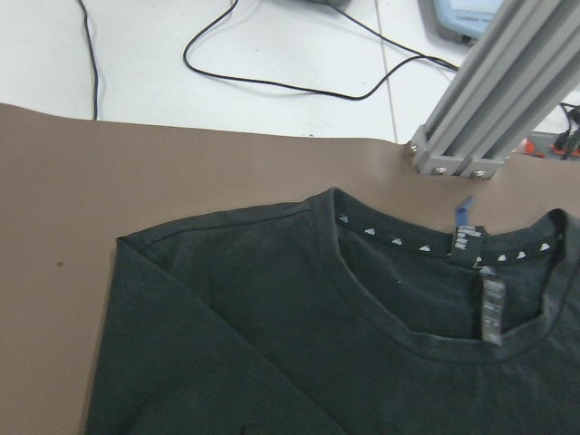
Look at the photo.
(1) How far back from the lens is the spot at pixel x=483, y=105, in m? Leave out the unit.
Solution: 0.270
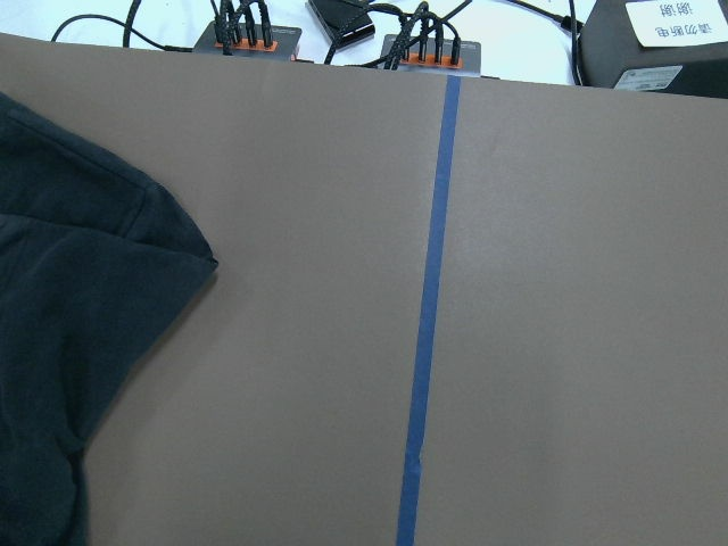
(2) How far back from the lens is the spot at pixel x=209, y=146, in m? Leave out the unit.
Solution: 0.378
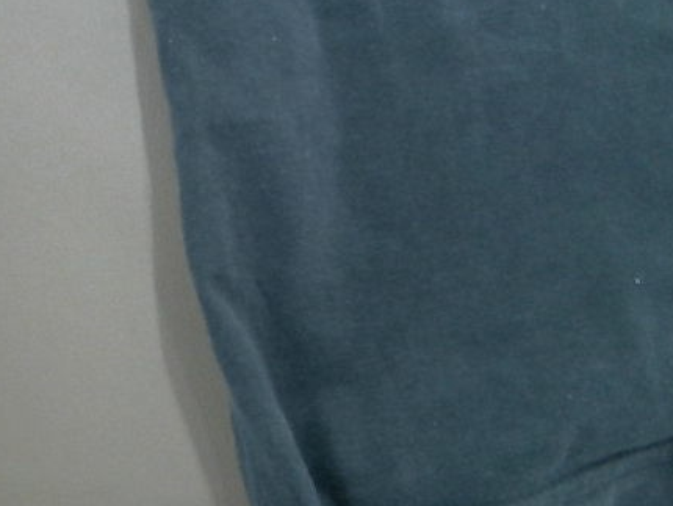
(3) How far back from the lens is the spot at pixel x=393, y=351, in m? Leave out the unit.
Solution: 0.181
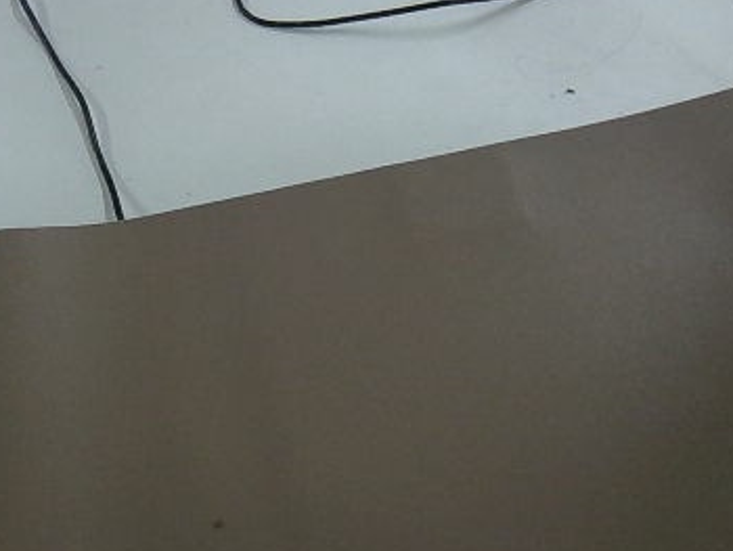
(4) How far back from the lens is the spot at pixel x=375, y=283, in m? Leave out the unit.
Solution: 0.333
